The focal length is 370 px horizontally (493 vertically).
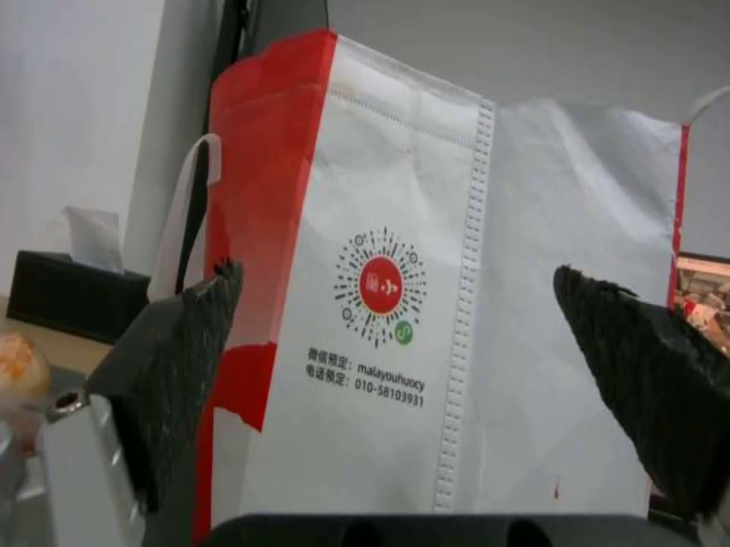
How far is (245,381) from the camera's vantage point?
0.190 meters

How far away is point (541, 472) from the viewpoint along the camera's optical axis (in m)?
0.187

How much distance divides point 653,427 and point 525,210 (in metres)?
0.128

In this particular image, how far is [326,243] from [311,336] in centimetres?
3.6

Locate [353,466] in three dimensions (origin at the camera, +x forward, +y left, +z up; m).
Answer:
(0.181, 0.007, -0.070)

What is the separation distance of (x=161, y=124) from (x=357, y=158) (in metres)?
0.858

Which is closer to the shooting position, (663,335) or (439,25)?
(663,335)

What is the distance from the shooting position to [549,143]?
0.203 m

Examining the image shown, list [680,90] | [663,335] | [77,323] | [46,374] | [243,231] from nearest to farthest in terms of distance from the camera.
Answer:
[663,335]
[243,231]
[46,374]
[77,323]
[680,90]

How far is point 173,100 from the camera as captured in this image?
2.948ft

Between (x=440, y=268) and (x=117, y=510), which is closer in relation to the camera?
(x=117, y=510)

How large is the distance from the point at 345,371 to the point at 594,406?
12.9cm

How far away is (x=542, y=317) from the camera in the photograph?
19.3 cm

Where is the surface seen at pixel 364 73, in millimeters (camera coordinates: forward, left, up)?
(201, 2, 82)

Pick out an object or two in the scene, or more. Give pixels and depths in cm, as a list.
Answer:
- bag [425, 342]: 19.0 cm

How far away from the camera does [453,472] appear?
185 millimetres

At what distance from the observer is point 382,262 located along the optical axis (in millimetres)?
193

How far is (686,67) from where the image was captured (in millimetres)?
1879
